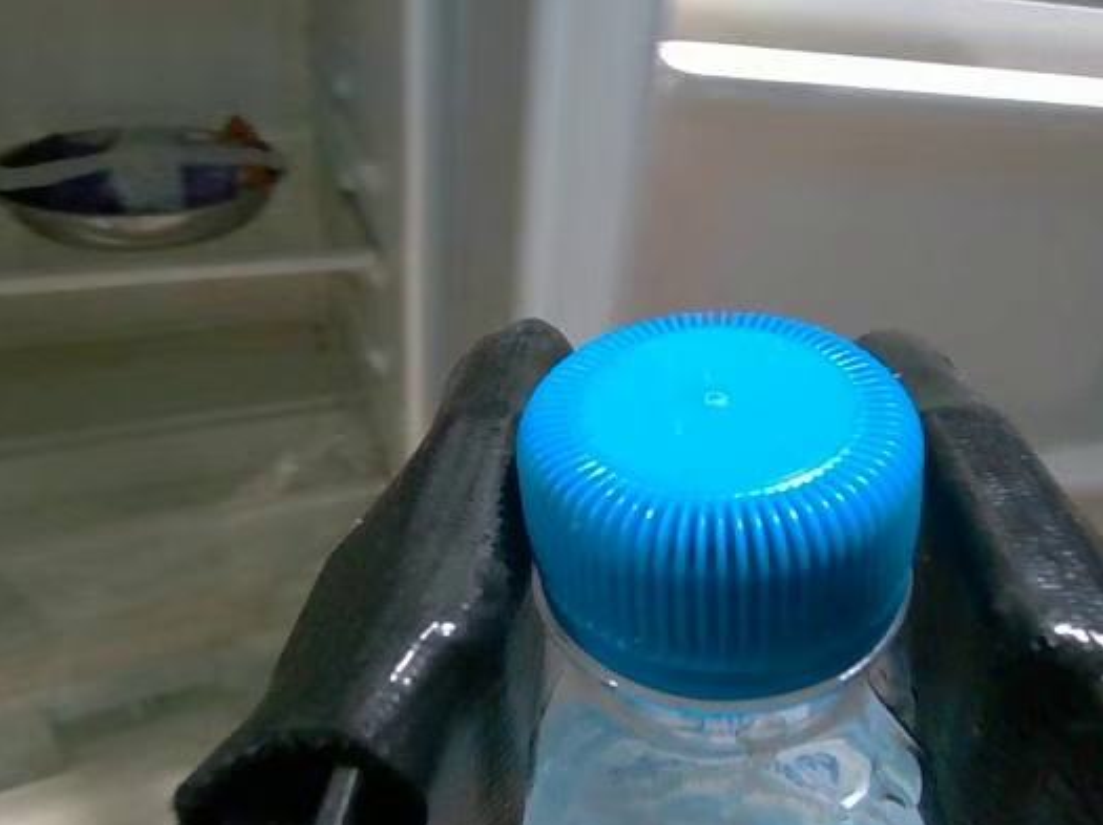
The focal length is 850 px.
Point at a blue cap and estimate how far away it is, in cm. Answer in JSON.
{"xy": [721, 464], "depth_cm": 6.3}
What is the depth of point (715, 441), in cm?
6.6
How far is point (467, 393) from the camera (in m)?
0.078
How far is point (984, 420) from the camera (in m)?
0.071
